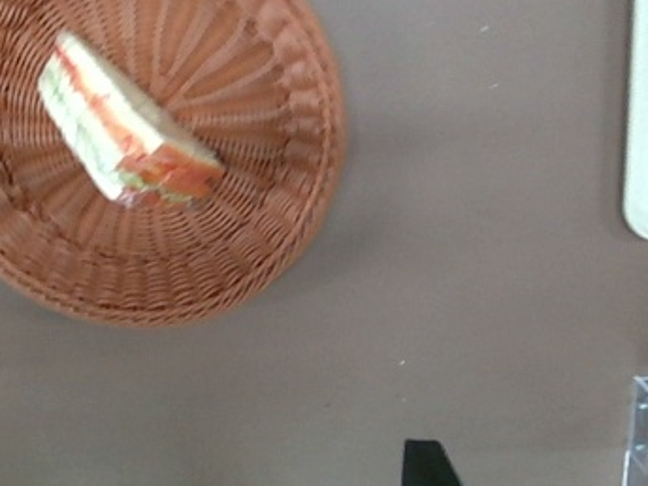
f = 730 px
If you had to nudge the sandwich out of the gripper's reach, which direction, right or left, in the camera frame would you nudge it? left
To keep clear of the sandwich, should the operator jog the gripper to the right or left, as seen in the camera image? right
